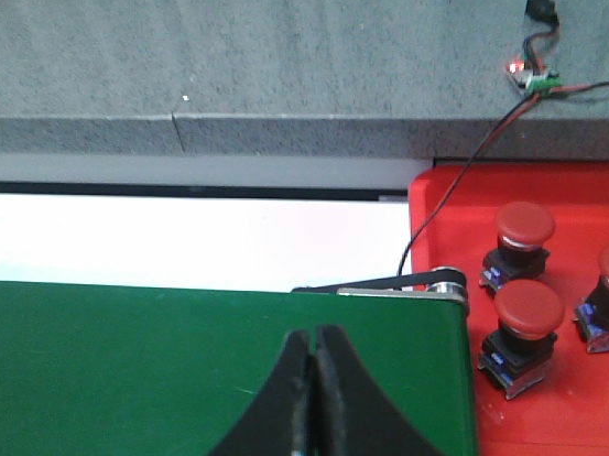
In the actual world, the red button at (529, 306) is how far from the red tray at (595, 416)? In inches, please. 3.6 inches.
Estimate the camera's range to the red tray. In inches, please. 13.2 inches.
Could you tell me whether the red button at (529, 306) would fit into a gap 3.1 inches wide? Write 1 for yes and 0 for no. 1
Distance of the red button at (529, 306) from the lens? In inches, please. 12.2 inches.
